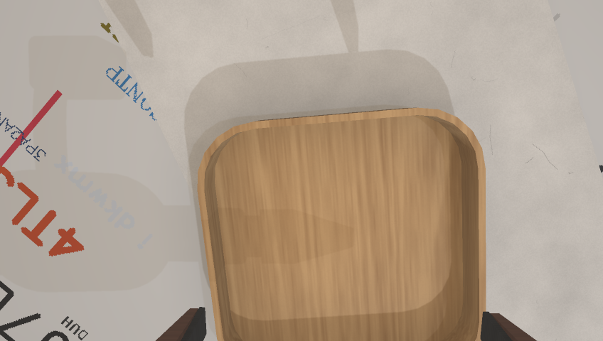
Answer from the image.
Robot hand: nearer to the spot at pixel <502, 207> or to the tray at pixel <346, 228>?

The tray.

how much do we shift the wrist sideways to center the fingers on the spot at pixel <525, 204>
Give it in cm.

11.0 cm to the right.

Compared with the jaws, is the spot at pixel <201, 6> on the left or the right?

Left.

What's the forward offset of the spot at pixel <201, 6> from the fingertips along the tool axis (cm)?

8.8 cm.

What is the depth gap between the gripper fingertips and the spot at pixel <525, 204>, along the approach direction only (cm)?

8.7 cm.

